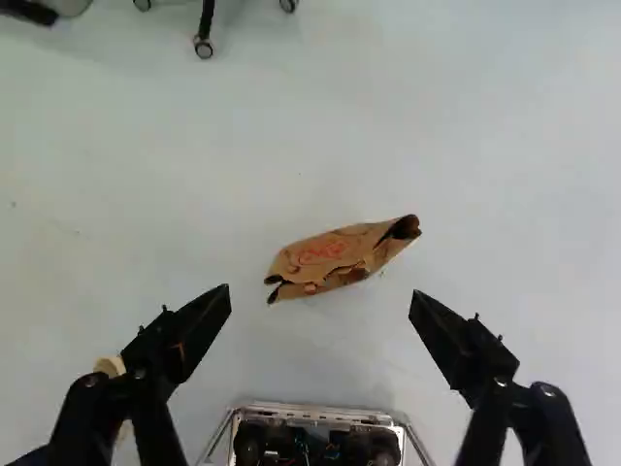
Question: Check which of point (x=544, y=177) and the brown grocery bag at (x=334, y=254) is farther from the camera.
Answer: point (x=544, y=177)

Question: depth of point (x=442, y=97)
A rough figure will do. Don't use digits.
Answer: nine hundred eight millimetres

Question: How far back from the lens is point (x=297, y=181)? A rough figure will do. Don't use digits.
Answer: eight hundred seventy-three millimetres

Question: dist point (x=160, y=186) to the brown grocery bag at (x=334, y=254)? A rough figure will do. Don't use digits.
Answer: seven hundred thirty-six millimetres

Question: Looking at this photo, what's the depth of point (x=409, y=88)? A rough figure will do. Don't use digits.
Answer: nine hundred thirteen millimetres

Question: Guess how far point (x=160, y=186) is from the lens. A rough figure will do. Don't use digits.
Answer: eight hundred seventy-seven millimetres

Question: Please verify whether the lens is less than 2200 millimetres from point (x=187, y=147).
Answer: yes

Question: What is the distance between the camera and point (x=235, y=385)? A rough figure will do. Don't use digits.
Answer: seven hundred ninety-six millimetres

